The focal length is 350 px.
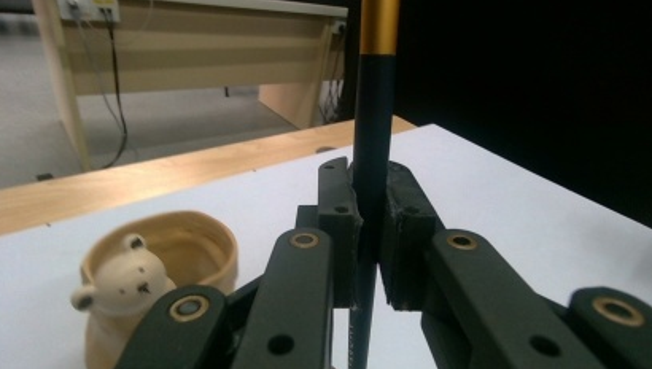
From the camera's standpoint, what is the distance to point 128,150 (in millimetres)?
1659

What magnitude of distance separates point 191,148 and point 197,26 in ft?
2.006

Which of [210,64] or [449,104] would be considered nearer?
[449,104]

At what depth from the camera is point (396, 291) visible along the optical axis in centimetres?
8.4

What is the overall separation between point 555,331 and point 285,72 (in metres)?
1.859

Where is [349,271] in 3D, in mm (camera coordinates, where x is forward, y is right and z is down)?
(81, 5, 20)

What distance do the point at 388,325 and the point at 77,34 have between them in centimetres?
141.7

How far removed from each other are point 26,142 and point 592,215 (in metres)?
2.077

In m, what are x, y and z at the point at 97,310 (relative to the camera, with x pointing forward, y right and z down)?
(0.156, -0.104, 0.058)

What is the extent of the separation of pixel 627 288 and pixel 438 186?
220 millimetres

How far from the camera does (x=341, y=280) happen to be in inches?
3.23

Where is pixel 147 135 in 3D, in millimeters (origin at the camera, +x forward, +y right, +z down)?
(1796, -935, -254)

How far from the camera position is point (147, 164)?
417 millimetres

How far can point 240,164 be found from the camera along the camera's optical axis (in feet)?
1.501

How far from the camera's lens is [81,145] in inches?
56.57

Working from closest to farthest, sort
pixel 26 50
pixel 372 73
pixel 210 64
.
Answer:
1. pixel 372 73
2. pixel 210 64
3. pixel 26 50

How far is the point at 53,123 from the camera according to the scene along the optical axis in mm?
1750

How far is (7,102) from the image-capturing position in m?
1.843

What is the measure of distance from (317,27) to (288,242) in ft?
6.130

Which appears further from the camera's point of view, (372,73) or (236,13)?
(236,13)

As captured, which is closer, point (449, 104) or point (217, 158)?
point (217, 158)

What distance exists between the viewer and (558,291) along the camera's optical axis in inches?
13.08

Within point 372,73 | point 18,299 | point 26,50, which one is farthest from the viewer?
point 26,50
